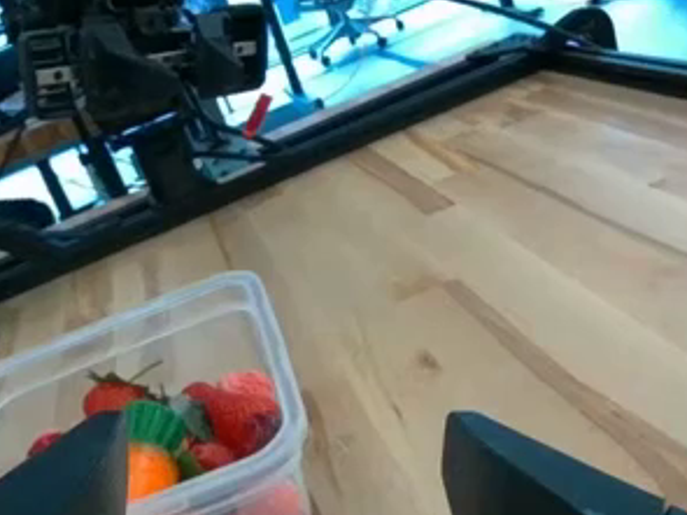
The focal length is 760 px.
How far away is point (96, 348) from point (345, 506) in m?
0.174

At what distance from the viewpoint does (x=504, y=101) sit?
748 millimetres

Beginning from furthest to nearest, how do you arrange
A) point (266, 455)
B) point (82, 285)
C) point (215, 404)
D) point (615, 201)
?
point (82, 285), point (615, 201), point (215, 404), point (266, 455)

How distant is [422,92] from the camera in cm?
79.1

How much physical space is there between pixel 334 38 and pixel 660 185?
3551 mm

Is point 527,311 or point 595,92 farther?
point 595,92

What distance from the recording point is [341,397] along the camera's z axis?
396mm

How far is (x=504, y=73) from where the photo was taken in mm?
776

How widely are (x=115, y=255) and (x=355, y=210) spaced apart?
0.247m

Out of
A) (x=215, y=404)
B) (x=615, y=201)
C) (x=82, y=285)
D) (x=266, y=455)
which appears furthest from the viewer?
(x=82, y=285)

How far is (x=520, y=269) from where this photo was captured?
0.457m

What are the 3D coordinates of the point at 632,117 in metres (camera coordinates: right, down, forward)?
(0.212, -0.103, 0.610)

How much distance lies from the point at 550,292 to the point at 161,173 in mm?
402

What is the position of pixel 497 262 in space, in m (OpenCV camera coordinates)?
(0.090, 0.004, 0.475)

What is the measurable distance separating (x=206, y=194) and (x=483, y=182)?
0.871 feet

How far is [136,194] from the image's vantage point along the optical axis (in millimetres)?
761

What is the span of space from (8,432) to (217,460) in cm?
13.0

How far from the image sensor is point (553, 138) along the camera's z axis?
0.624 m

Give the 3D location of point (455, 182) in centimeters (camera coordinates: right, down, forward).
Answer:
(8.4, -5.7, 61.3)

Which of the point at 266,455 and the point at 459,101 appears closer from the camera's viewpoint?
the point at 266,455

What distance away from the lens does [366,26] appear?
12.961ft

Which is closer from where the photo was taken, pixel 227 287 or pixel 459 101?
pixel 227 287

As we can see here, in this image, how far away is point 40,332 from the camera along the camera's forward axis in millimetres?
599
